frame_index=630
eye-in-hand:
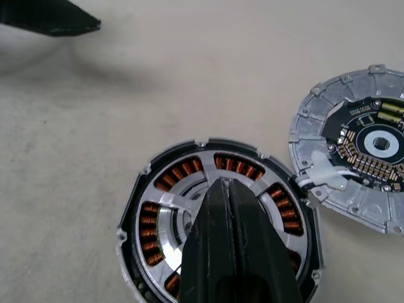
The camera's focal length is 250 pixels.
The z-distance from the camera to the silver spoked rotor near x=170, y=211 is 0.103 m.
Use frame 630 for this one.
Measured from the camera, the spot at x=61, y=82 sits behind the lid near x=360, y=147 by 0.051 m.
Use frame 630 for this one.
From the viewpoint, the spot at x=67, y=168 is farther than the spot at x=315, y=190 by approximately 0.020 m.
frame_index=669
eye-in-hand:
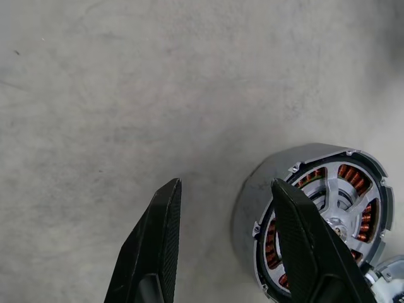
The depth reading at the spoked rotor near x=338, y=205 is 0.144 m.
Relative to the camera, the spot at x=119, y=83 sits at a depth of 0.107 m.
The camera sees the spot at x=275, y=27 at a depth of 0.136 m.
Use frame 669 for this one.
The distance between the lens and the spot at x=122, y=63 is 0.107 m.
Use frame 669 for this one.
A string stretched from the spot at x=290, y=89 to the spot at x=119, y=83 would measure 0.097 m.
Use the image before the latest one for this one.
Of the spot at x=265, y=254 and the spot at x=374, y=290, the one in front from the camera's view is the spot at x=265, y=254.
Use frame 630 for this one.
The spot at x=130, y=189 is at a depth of 0.126 m.
